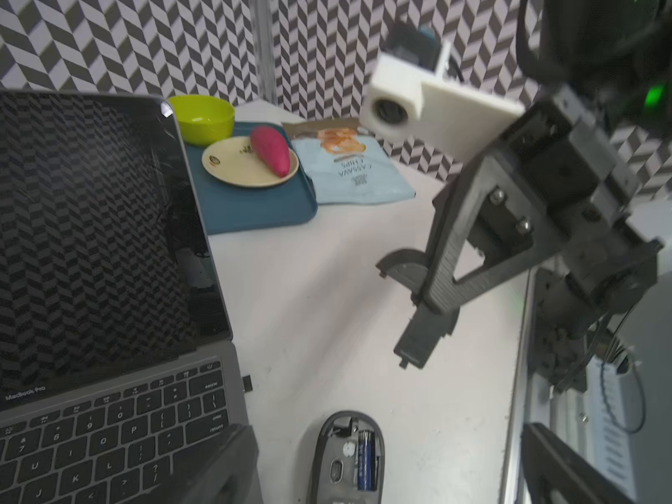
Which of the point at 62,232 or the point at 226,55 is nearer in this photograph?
the point at 62,232

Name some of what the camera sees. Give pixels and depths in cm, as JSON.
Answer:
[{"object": "slim dark-grey metal laptop", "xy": [75, 437], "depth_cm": 23.3}, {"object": "upturned black oval mouse", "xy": [347, 458], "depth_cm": 23.3}]

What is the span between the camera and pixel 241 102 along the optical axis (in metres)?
0.75

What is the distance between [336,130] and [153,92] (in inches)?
13.95

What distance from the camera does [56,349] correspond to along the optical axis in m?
0.24

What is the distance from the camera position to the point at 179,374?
272 mm

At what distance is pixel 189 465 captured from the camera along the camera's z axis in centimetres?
7.4

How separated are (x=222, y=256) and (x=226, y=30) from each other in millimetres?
525

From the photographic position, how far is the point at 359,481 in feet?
0.74

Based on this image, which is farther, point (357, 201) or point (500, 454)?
point (357, 201)

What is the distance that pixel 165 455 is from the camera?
230 millimetres

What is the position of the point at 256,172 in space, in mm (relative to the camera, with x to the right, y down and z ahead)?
(-128, -122, 482)

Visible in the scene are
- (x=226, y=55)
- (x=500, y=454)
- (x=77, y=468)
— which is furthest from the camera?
(x=226, y=55)

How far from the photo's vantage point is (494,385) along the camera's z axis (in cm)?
30.6

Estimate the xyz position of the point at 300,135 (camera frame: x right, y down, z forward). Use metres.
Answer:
(-0.068, -0.220, 0.588)

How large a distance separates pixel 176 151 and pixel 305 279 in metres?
0.19

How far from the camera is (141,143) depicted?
225mm

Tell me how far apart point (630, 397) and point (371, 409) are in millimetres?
322
